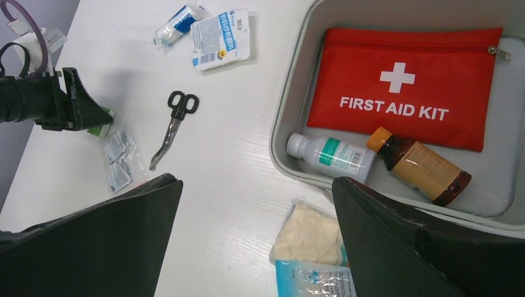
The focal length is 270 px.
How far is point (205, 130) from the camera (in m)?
0.435
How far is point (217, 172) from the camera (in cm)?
41.2
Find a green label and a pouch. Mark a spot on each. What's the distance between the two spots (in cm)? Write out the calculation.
Green label: pixel (332, 142), depth: about 31.4 cm
Pouch: pixel (405, 80), depth: about 30.6 cm
Difference in the image plane: about 10.9 cm
Depth difference = 31.4 - 30.6 = 0.8 cm
Total distance = sqrt(difference in the image plane^2 + depth difference^2) = sqrt(10.9^2 + 0.8^2) = 10.9 cm
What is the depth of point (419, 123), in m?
0.297
